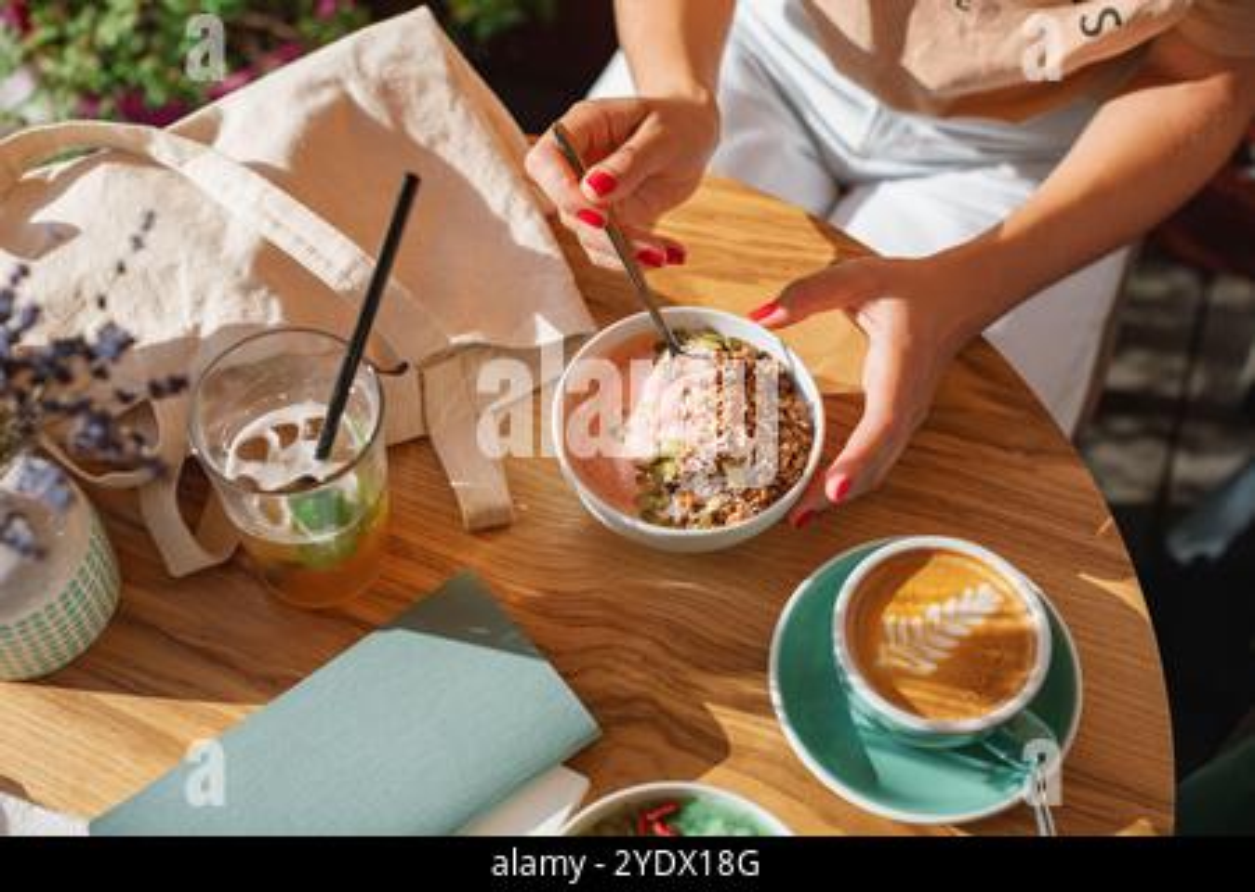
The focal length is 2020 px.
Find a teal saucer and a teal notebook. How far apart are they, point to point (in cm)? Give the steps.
Teal saucer: pixel (877, 751), depth ≈ 92.8 cm
Teal notebook: pixel (386, 737), depth ≈ 92.0 cm
Difference in the image plane ≈ 22.4 cm
Depth difference = 92.8 − 92.0 = 0.8 cm
Total distance = √(difference in the image plane² + depth difference²) = √(22.4² + 0.8²) = 22.4 cm
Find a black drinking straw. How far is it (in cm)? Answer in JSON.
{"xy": [366, 316], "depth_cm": 86.6}
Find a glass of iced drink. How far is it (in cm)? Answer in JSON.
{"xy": [285, 469], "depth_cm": 94.6}
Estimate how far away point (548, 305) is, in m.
1.038
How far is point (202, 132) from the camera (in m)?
1.039
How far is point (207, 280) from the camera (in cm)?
98.2
